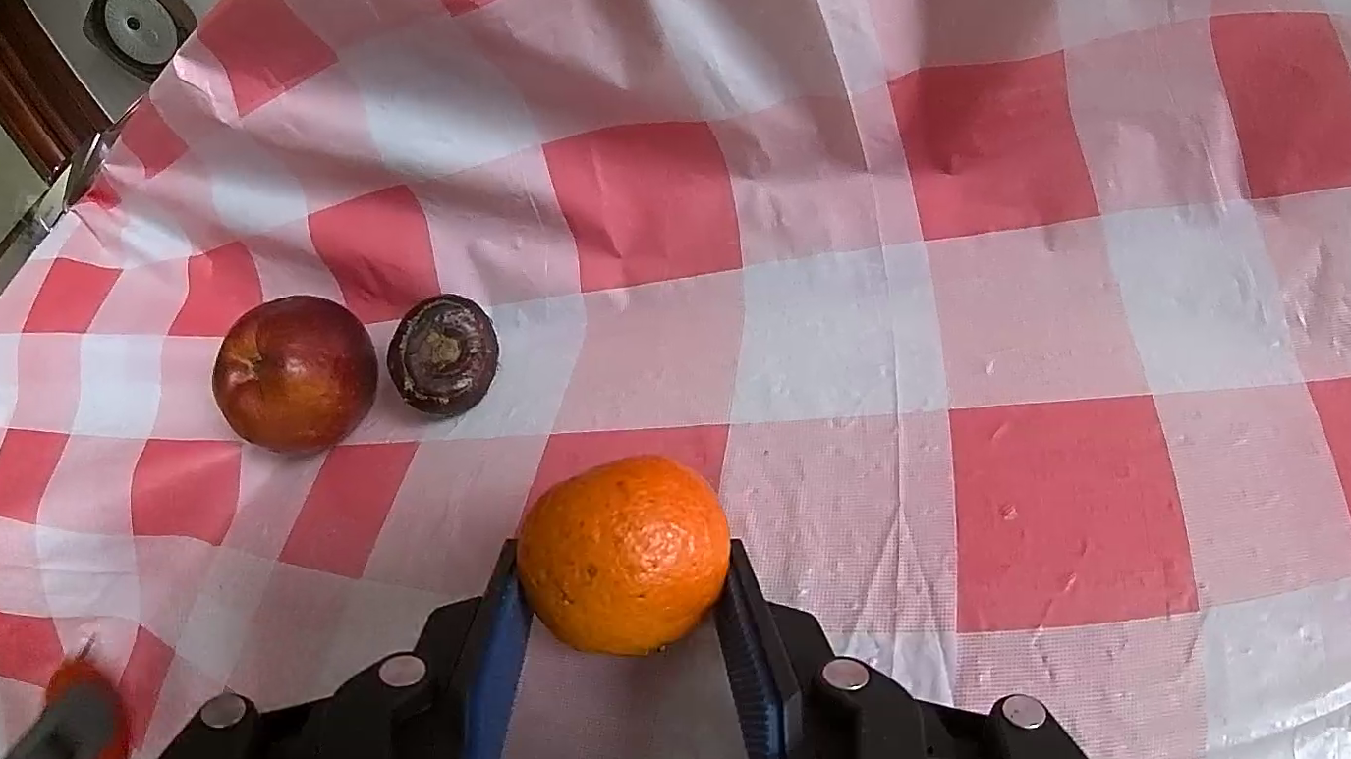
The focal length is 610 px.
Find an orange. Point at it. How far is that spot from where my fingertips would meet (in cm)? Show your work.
Where the fingertips would meet: pixel (626, 576), depth ~ 12.9 cm
Orange: pixel (624, 555), depth ~ 9.5 cm
Forward = object depth - fingertip depth = 9.5 - 12.9 = -3.4 cm
Right of the fingertips ~ -0.1 cm
Down from the fingertips ~ -1.3 cm
Straight-line distance = sqrt(forward**2 + right**2 + down**2) = sqrt((-3.4)**2 + (-0.1)**2 + (-1.3)**2) = 3.6 cm
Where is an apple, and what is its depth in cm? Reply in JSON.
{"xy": [295, 373], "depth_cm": 19.3}
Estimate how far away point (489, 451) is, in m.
0.19
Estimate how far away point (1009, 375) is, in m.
0.13
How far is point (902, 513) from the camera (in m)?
0.12
